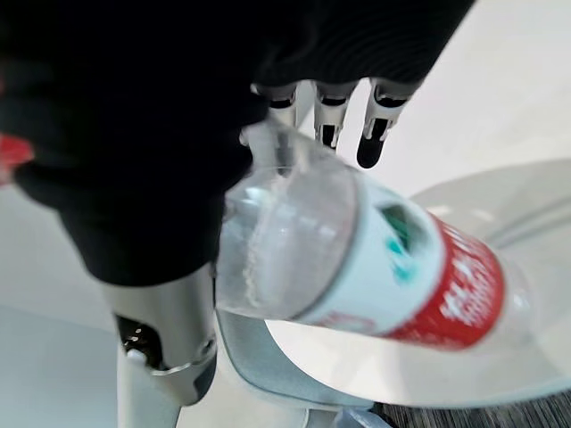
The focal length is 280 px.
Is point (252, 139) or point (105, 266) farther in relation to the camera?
point (252, 139)

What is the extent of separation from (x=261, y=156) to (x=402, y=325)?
0.09 metres

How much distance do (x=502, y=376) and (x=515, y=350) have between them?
0.049 ft

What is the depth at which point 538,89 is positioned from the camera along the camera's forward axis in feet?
0.62

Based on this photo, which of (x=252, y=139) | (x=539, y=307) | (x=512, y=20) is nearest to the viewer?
(x=252, y=139)

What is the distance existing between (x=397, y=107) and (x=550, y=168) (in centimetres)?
12.3

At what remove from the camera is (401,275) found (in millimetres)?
107

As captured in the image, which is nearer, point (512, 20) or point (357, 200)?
point (357, 200)

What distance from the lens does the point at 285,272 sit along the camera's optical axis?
96 mm

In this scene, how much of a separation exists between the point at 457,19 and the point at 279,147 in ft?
0.18

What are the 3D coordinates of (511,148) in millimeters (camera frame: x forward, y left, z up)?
(191, -162, 53)

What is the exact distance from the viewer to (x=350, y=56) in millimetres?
69

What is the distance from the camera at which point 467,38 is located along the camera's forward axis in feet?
0.86

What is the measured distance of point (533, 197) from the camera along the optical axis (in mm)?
169

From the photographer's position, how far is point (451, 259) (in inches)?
4.65

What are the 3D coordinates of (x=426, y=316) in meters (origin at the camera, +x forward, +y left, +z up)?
(0.115, -0.063, -0.036)

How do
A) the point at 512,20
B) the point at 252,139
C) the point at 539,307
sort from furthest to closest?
the point at 512,20 > the point at 539,307 > the point at 252,139

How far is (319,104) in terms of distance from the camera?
15.0 cm

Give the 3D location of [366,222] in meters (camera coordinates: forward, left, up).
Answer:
(0.104, -0.035, 0.002)

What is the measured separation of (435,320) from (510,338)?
0.06 m

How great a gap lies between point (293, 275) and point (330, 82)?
61 millimetres

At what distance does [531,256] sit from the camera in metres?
0.16
